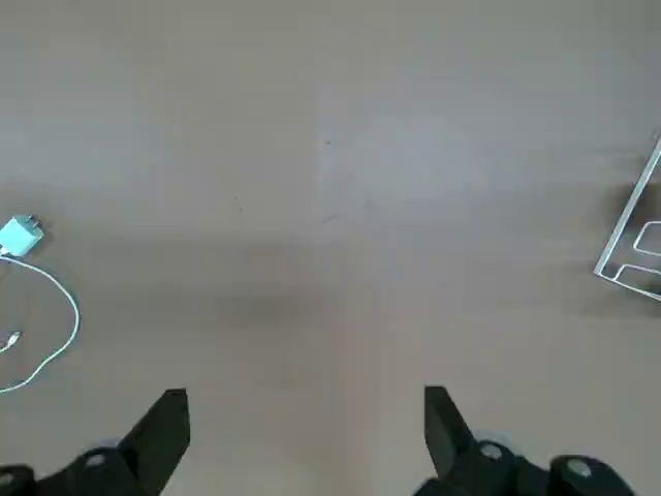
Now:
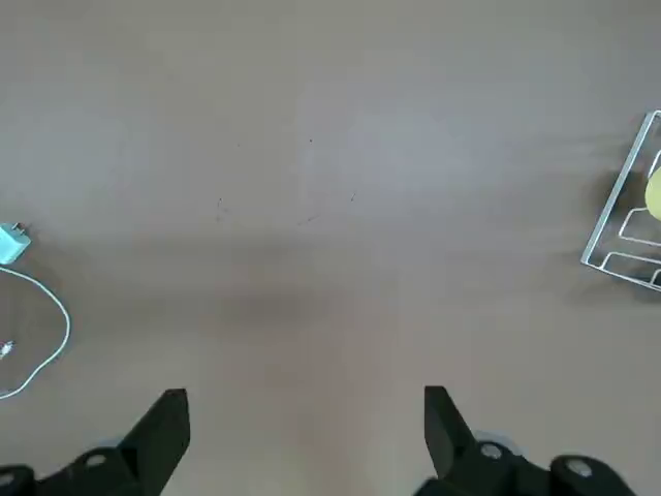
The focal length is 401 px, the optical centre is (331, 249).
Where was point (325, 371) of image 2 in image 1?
[334, 374]
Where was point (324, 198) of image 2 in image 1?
[339, 201]
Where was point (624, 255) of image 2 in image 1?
[637, 268]
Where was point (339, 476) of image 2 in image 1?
[343, 481]
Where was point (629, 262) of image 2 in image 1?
[642, 275]
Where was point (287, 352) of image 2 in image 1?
[296, 354]
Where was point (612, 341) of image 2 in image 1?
[623, 354]
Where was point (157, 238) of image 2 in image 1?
[170, 235]
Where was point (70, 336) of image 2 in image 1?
[79, 330]
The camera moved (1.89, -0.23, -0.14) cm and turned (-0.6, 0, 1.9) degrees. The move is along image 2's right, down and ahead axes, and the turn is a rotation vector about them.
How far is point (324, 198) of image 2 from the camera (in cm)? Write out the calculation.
Match in image 1: (339, 201)
Lens distortion: small
Without the rotation = (339, 201) rotated by (0.6, 0, -1.9) degrees = (337, 196)
Parallax in x = 337 - 324 = 13 px
Pixels from centre = 337 - 331 = 6 px
Depth = (focal length × move right - pixels from centre × move ahead) / parallax = (401 × 1.89 - 6 × (-0.14)) / 13 = (757.89 - (-0.84)) / 13 = 758.73 / 13 = 58.4 cm
